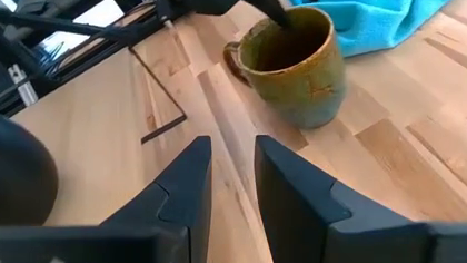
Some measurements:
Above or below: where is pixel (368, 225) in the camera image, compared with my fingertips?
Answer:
Pixel (368, 225) appears below the fingertips in the camera image.
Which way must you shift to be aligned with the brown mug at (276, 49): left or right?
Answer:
The answer is right.
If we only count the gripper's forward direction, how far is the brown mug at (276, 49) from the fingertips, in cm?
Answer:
30.6 centimetres ahead.
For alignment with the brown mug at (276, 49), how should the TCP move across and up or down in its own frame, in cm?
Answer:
Go 7.2 centimetres to the right and 4.7 centimetres down.
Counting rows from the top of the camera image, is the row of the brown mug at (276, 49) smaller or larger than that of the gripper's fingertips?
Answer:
The row number is smaller for the brown mug at (276, 49).
